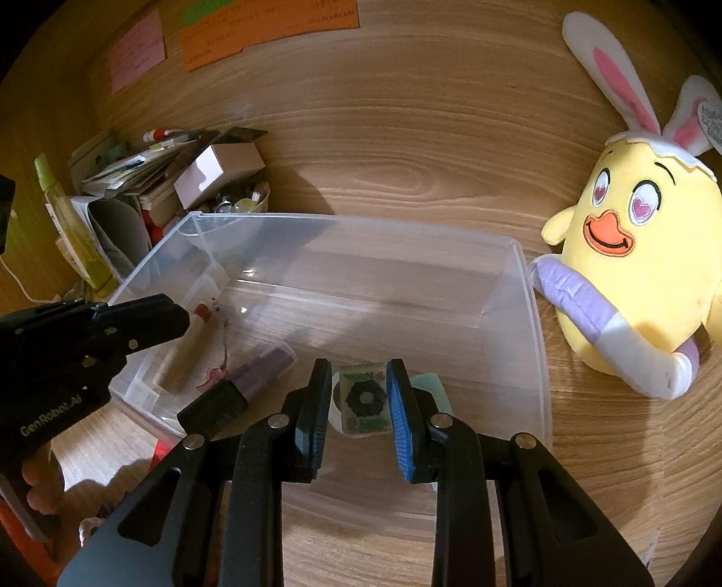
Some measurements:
what is distance of the point at [498, 335] to the camera
[millimeters] Just the number.
158
what is distance of the point at [138, 304] to the camera
[millimeters] Just the number.
113
what is distance of the point at [208, 431] to the camera
[millimeters] Just the number.
137
